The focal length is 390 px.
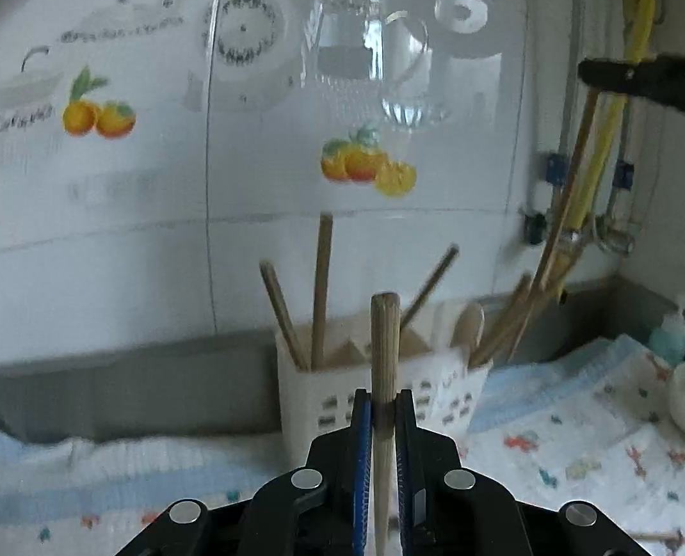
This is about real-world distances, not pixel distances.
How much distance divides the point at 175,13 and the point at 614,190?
56.4 cm

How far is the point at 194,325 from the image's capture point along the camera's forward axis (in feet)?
1.14

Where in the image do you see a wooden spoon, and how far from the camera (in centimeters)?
(503, 323), 26.5 centimeters

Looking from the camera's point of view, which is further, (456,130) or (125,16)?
(456,130)

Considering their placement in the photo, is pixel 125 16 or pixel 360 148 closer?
pixel 125 16

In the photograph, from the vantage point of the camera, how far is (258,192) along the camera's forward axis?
0.33m

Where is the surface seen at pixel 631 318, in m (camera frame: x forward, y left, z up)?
(0.553, -0.501, -0.065)

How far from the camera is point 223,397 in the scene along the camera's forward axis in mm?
354

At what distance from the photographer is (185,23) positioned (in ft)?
0.82

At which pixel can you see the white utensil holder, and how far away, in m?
[326,393], 0.273 m

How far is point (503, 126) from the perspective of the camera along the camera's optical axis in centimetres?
39.4

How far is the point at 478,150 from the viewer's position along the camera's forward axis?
393 mm

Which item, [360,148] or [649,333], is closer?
[360,148]

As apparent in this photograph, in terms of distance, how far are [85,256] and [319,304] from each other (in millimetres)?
215

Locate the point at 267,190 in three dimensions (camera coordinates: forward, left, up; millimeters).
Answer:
(330, 65, 75)

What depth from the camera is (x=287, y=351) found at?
0.899ft

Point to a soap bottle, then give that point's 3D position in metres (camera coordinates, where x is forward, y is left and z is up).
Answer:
(673, 329), at (0.430, -0.486, -0.070)

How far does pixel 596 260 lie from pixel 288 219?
1.634 feet

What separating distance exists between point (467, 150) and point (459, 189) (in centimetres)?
4.3

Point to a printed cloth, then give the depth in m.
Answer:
(605, 464), 0.327 m

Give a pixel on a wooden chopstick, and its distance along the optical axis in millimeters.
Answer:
(383, 336), 117 millimeters

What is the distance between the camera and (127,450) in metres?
0.30

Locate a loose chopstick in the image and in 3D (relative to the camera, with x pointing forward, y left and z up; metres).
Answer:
(653, 535), at (0.225, -0.290, -0.245)
